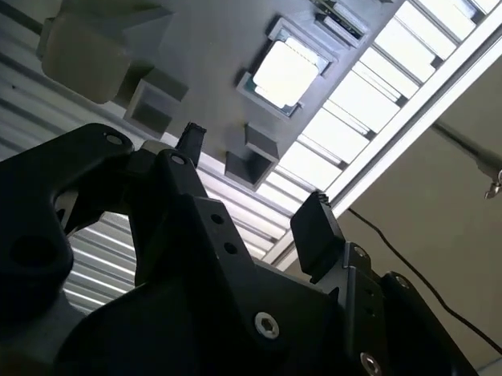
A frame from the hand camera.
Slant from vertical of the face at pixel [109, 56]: 78°
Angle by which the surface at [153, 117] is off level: 88°
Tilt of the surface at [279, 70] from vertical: 86°
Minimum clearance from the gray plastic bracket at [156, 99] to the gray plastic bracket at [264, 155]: 57 millimetres
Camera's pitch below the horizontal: 55°
